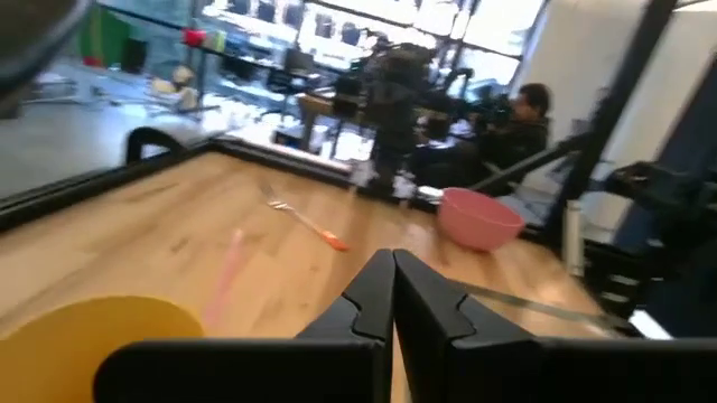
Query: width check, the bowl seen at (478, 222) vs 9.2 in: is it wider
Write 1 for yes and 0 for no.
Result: 0
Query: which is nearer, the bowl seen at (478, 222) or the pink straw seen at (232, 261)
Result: the pink straw
